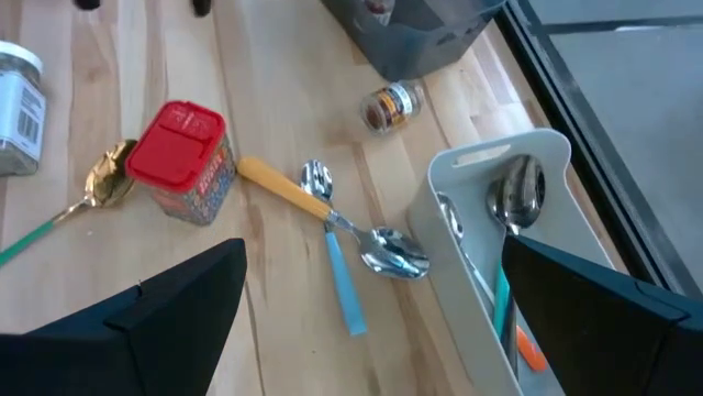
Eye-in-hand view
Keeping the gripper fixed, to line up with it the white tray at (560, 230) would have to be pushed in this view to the left.
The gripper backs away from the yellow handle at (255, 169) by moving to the right.
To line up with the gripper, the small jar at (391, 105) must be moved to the left in this image.
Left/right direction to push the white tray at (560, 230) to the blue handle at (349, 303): left.
